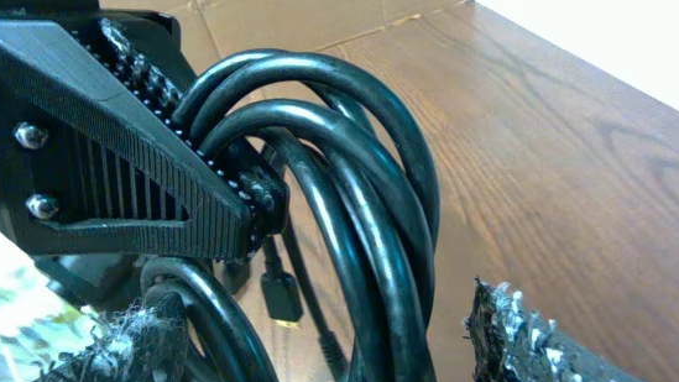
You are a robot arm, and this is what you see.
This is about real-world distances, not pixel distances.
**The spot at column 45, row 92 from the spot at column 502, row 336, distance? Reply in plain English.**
Between the spot at column 45, row 92 and the spot at column 502, row 336, the distance is 115 millimetres.

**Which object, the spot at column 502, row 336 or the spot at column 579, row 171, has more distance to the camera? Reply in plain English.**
For the spot at column 502, row 336 versus the spot at column 579, row 171, the deeper object is the spot at column 579, row 171.

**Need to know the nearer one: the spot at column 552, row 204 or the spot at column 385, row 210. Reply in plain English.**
Between the spot at column 552, row 204 and the spot at column 385, row 210, the one closer to the camera is the spot at column 385, row 210.

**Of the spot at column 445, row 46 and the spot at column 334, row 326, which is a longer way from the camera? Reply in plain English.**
Of the two, the spot at column 445, row 46 and the spot at column 334, row 326, the farther is the spot at column 445, row 46.

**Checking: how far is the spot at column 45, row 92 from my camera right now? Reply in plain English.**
From where the picture was taken, the spot at column 45, row 92 is about 88 millimetres away.

